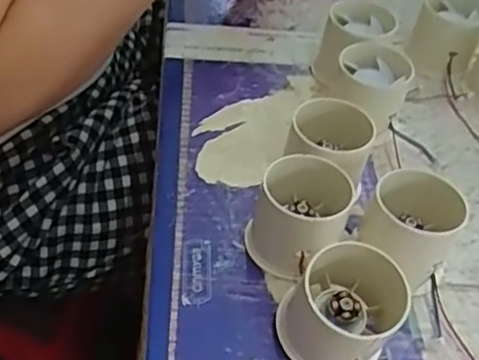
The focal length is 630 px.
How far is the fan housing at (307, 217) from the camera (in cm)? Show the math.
Edge pixels: (321, 157), (277, 277)
Physical span ≈ 7.3 cm
Apparent span = √((321 - 277)² + (277 - 157)²) = 128 px
Depth = focal length × physical span / apparent span = 630 × 7.3 / 128 = 35.9 cm
